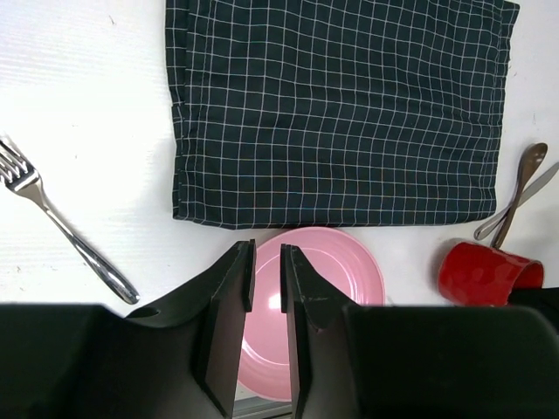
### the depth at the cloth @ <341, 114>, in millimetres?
369 millimetres

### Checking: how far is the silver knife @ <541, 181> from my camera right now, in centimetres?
50.0 centimetres

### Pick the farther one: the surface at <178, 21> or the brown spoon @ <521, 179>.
the brown spoon @ <521, 179>

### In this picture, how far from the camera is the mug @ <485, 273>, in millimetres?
393 millimetres

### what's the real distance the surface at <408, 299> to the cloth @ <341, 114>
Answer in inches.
10.1 inches

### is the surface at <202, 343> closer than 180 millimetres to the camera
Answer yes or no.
yes

